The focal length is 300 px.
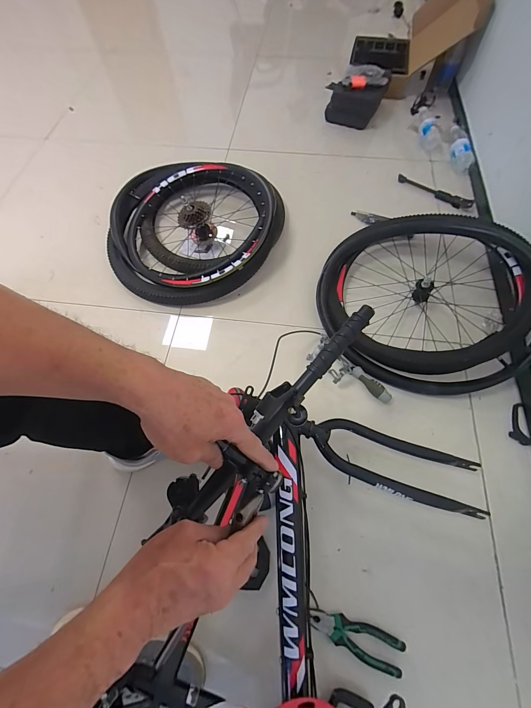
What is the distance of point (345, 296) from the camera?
883 millimetres

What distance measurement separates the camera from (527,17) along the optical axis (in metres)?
0.882

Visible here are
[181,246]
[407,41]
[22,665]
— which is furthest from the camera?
[407,41]

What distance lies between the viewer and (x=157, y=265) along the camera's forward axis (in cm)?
95.5

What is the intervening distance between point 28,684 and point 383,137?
1602 mm

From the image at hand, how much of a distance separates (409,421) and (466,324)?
307mm

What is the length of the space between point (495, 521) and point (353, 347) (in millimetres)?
471

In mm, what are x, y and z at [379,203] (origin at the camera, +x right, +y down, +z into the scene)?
(425, -563, 1111)

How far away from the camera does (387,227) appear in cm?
83.6

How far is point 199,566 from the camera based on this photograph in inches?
10.09

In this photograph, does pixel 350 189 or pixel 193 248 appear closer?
pixel 193 248

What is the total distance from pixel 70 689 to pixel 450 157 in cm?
149.3

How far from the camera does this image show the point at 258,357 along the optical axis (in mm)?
793

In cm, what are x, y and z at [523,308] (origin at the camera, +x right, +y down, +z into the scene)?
(59.8, -10.4, 69.1)

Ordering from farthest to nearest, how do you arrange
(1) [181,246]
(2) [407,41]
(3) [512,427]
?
1. (2) [407,41]
2. (1) [181,246]
3. (3) [512,427]

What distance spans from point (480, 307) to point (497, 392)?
0.728 ft

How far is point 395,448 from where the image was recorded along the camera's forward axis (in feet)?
2.088

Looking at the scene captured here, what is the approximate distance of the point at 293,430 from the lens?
24.08 inches

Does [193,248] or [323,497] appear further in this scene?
[193,248]

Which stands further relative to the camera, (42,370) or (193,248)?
(193,248)

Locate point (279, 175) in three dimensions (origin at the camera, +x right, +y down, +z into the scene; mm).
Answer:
(56, -721, 1204)

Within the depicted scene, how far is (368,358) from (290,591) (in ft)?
1.693

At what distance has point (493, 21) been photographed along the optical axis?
0.954 metres
